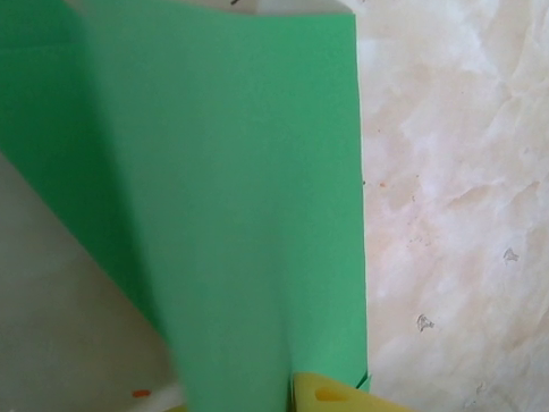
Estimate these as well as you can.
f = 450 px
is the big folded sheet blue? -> no, it's green
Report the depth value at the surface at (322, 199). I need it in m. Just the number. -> 0.100
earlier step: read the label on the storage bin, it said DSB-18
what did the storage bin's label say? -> DSB-18
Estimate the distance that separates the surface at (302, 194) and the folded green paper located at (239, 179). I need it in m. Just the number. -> 0.018
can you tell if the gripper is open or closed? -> not really, only a bit of it shows at the bottom edge and the sheet covers the rest.
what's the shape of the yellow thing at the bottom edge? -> it's a rounded, tapering finger-like shape.
